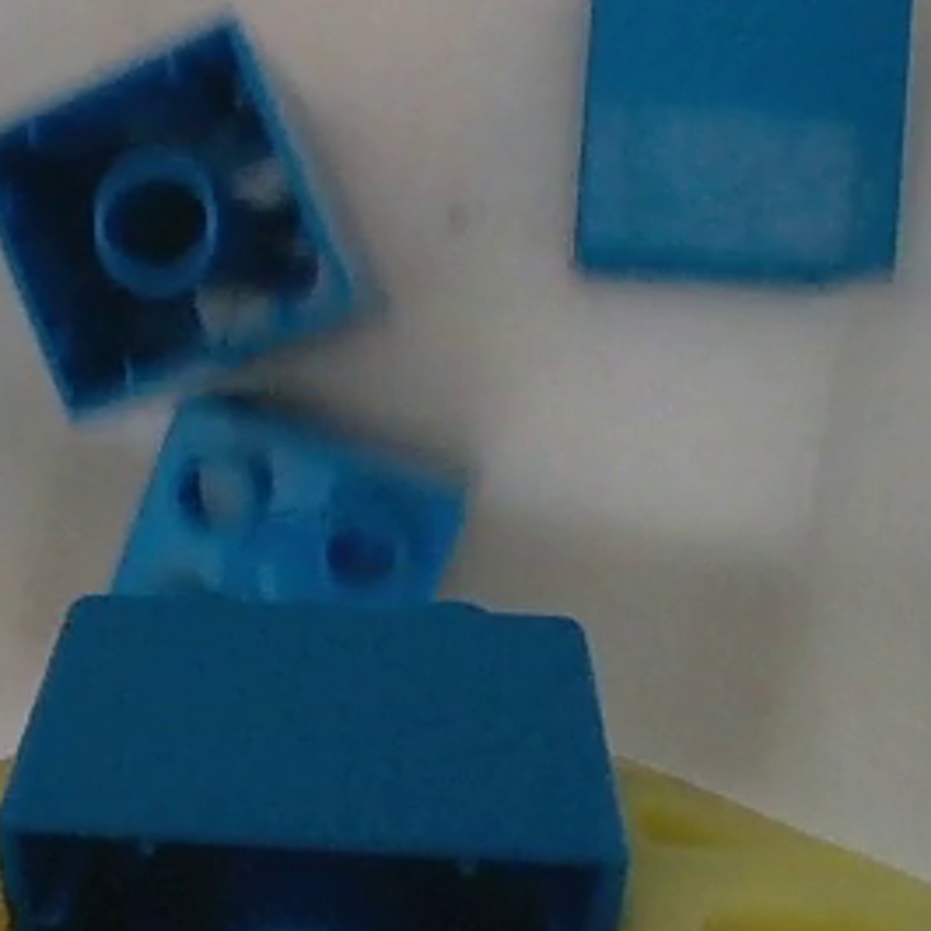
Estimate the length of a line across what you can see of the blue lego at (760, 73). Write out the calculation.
Actual size ≈ 3.1 cm
Edge pixels: (590, 62), (904, 83)
Apparent size = sqrt((904 - 590)^2 + (83 - 62)^2) = 315 px
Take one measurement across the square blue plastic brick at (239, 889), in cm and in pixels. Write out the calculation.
Actual size ≈ 3.1 cm
Edge pixels: (5, 889), (621, 889)
Apparent size = 621 - 5 = 616 px
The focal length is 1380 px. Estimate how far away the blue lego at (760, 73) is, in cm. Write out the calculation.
Depth = focal length * actual size / apparent size = 1380 * 3.1 / 315 = 13.6 cm
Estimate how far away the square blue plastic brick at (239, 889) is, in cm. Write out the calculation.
Depth = focal length * actual size / apparent size = 1380 * 3.1 / 616 = 6.9 cm
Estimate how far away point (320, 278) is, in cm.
14.5
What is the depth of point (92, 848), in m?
0.069
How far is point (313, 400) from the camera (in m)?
0.178
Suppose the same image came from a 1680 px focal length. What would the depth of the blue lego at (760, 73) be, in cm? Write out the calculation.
Depth = focal length * actual size / apparent size = 1680 * 3.1 / 315 = 16.5 cm
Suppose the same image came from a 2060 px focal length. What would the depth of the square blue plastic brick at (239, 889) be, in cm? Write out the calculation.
Depth = focal length * actual size / apparent size = 2060 * 3.1 / 616 = 10.4 cm
